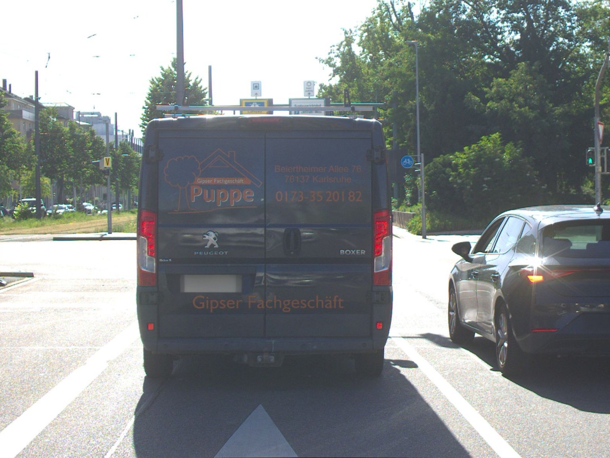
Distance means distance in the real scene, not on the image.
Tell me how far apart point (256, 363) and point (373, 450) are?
7.29 ft

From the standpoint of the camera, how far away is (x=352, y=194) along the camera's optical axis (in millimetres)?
10189

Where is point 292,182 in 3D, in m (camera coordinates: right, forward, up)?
(-0.10, 10.19, 0.36)

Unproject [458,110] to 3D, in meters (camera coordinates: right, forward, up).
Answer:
(7.54, 64.00, 5.77)

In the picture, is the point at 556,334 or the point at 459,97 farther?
the point at 459,97

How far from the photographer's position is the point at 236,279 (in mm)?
10232

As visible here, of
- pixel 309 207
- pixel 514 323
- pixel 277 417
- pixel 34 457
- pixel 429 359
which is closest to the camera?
pixel 34 457

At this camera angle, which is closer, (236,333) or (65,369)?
(236,333)

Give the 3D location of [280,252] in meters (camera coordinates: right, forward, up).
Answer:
(-0.19, 10.17, -0.18)

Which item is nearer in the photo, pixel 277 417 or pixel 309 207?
pixel 277 417

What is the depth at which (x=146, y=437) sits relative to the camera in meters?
8.51

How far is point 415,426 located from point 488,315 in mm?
3747

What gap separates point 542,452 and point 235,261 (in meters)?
3.20

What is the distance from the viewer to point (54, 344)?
44.7 ft

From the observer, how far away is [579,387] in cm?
1051

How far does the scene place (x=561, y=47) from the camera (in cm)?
6991

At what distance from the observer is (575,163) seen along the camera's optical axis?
223 feet

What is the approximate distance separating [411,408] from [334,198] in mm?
1728

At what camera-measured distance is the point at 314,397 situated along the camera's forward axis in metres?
10.1

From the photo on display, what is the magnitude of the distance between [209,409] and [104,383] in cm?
176

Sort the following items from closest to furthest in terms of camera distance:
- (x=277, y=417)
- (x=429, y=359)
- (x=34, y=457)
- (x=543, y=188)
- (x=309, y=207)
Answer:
(x=34, y=457) < (x=277, y=417) < (x=309, y=207) < (x=429, y=359) < (x=543, y=188)

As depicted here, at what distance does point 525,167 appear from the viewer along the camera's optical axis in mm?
57415

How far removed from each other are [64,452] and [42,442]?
371 millimetres
